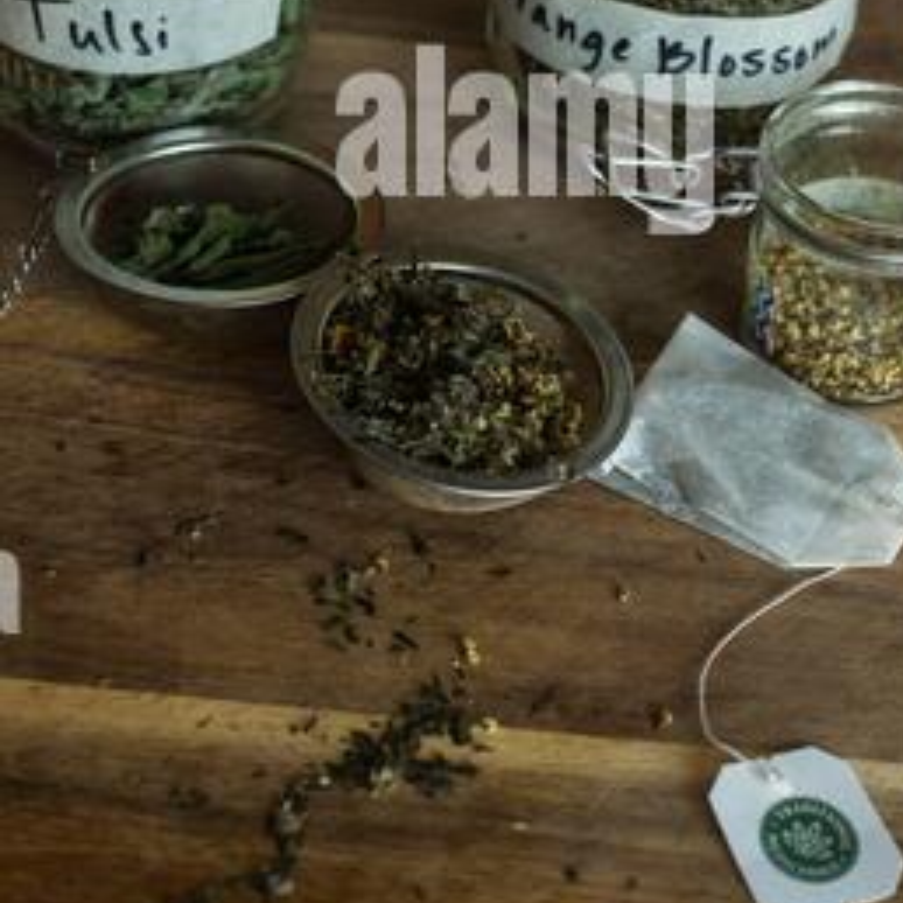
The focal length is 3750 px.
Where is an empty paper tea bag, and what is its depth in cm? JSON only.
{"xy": [764, 460], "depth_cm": 73.5}
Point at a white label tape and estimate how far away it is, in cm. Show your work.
Location: (666, 33)
Edge pixels: (491, 8), (838, 57)
Apparent size = √((838 - 491)² + (57 - 8)²) = 350 px
True size ≈ 7.2 cm
Distance from the camera = focal length · true size / apparent size = 3750 · 7.2 / 350 = 77.1 cm
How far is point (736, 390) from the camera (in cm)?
74.7
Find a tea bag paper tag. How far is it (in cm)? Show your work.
Location: (806, 834)
Edge pixels: (726, 768), (880, 901)
Apparent size = √((880 - 726)² + (901 - 768)²) = 203 px
True size ≈ 3.6 cm
Distance from the camera = focal length · true size / apparent size = 3750 · 3.6 / 203 = 66.5 cm
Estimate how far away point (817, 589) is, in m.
0.716
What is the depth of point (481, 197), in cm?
79.4
